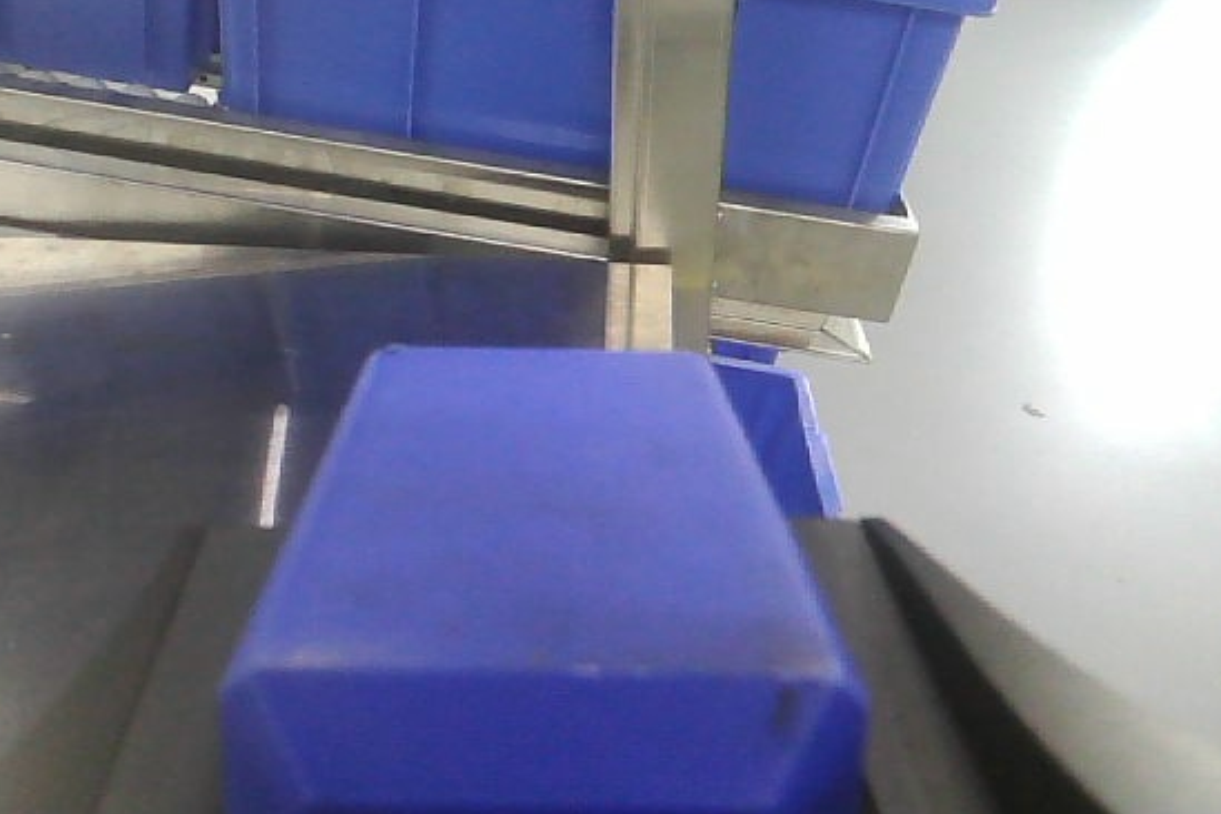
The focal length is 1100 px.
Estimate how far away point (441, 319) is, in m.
0.61
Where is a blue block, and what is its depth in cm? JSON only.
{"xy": [541, 643], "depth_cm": 7.2}
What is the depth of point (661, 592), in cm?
7.7
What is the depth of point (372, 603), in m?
0.08
